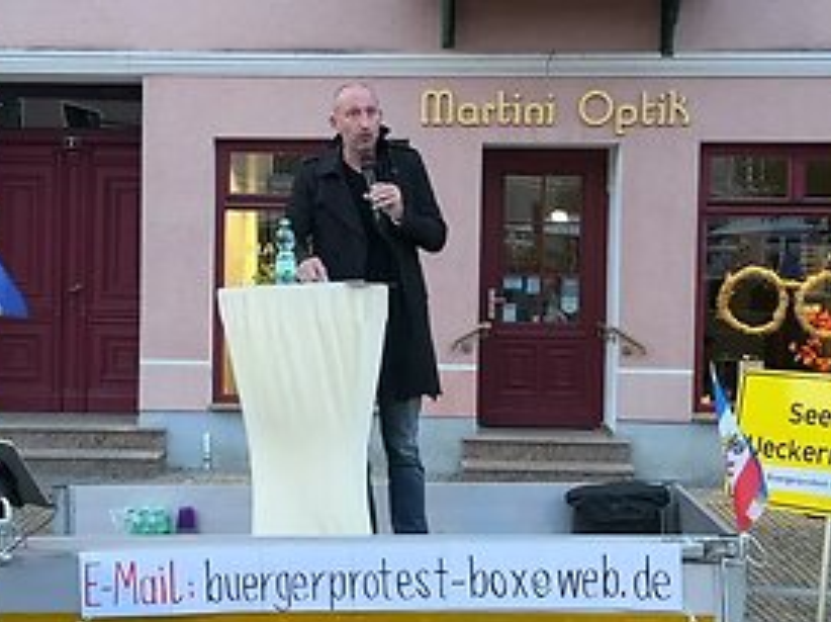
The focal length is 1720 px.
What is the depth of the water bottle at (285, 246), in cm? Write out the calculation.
Endpoints: (286, 217), (284, 284)
Physical size ≈ 26.3 cm
Apparent size = √((286 − 284)² + (284 − 217)²) = 67 px
Distance from the camera = focal length × physical size / apparent size = 1720 × 26.3 / 67 = 675.2 cm
